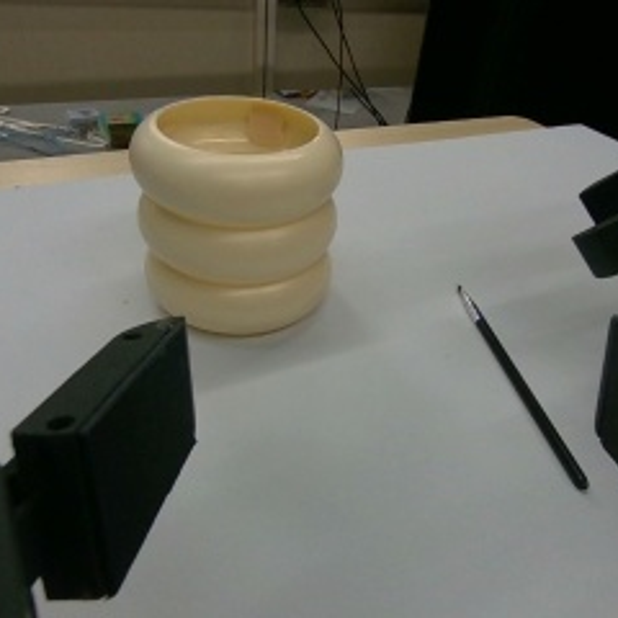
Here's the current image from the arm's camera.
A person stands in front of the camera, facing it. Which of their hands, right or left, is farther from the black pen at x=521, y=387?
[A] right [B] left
A
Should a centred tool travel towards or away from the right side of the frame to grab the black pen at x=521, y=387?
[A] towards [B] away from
A
